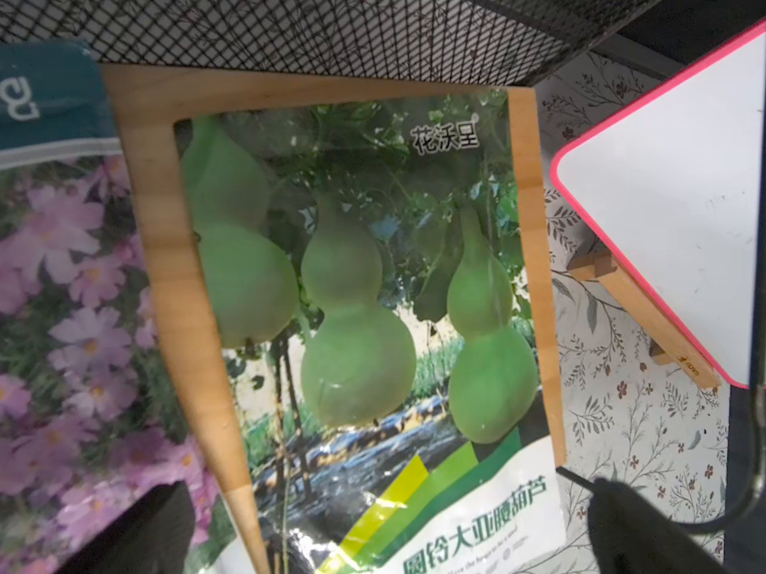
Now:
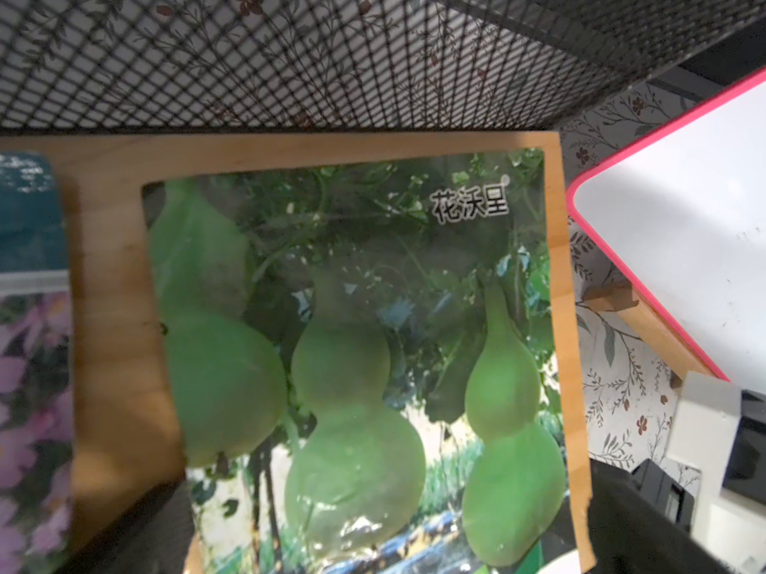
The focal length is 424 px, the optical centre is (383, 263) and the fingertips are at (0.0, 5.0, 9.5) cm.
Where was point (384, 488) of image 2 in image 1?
[381, 372]
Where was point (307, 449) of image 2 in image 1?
[317, 338]
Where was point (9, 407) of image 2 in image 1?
[98, 240]
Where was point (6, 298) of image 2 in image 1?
[78, 158]
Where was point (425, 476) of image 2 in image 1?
[415, 365]
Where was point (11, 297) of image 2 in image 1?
[82, 157]
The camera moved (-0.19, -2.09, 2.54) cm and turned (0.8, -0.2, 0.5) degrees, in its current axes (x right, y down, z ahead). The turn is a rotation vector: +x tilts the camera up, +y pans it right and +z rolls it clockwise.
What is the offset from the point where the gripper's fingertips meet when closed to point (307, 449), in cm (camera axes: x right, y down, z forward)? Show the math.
Match in image 1: (317, 338)
Lens distortion: small
Without the rotation = (317, 338) rotated by (-0.8, 0.2, -0.5) degrees = (319, 345)
Shift in y = 345 - 449 = -104 px
Pixels from centre = 345 - 263 = 82 px
Depth = (focal length * move down - pixels from centre * move ahead) / shift = (424 * (-2.09) - 82 * 2.54) / (-104) = (-886.16 - 208.28) / (-104) = -1094.44 / (-104) = 10.5 cm
Right of the camera: about -1.9 cm
Down from the camera: about 4.3 cm
Offset = (right, down, depth) - fingertips = (-1.9, 4.3, 10.5) - (0.0, 5.0, 9.5) = (-1.9, -0.7, 1.0) cm
Between the fingers? maybe
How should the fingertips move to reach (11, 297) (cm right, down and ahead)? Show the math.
Match in image 1: (82, 157)
Lens distortion: small, but non-square pixels can throw off triangulation
Depth by eye: about 7.9 cm
Right of the camera = (x - centre x) * depth / focal length = (11 - 383) * 7.9 / 424 = -6.9 cm
Down from the camera = (y - centre y) * depth / focal length = (297 - 263) * 7.9 / 424 = 0.6 cm
Offset = (right, down, depth) - fingertips = (-6.9, 0.6, 7.9) - (0.0, 5.0, 9.5) = (-6.9, -4.4, -1.6) cm
Between the fingers? no
